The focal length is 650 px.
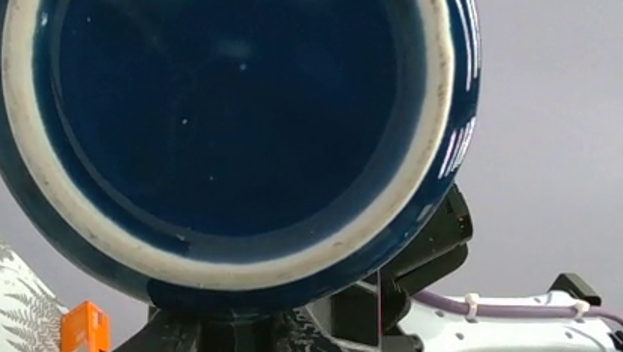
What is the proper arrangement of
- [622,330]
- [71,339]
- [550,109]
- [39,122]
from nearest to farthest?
1. [39,122]
2. [622,330]
3. [71,339]
4. [550,109]

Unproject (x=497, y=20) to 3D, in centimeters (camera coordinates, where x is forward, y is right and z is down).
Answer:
(76.3, 20.6, -17.4)

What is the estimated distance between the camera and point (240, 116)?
10.8 centimetres

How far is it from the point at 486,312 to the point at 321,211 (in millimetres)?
367

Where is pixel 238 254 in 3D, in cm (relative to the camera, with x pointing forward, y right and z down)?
(10.5, -1.2, 1.3)

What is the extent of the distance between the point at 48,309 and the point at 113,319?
0.102 metres

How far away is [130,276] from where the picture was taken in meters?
0.103

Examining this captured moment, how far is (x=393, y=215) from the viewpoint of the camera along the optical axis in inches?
4.16

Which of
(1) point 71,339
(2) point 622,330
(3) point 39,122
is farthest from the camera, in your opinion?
(1) point 71,339

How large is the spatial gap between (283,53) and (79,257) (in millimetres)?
48

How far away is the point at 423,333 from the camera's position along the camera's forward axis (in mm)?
395

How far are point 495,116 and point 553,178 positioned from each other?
0.108 meters

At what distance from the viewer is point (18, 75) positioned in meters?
0.096

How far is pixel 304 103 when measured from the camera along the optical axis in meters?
0.108

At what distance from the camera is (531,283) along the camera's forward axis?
0.846 metres

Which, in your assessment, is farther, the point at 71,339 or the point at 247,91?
the point at 71,339

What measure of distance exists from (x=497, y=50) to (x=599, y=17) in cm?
11.8

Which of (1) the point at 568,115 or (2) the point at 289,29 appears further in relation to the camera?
(1) the point at 568,115

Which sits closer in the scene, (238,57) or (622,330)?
(238,57)

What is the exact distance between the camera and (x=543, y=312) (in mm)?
476

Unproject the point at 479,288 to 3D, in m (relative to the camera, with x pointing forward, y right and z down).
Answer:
(0.839, 0.210, 0.143)

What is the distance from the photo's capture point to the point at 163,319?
109 millimetres

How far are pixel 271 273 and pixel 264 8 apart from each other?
0.141ft
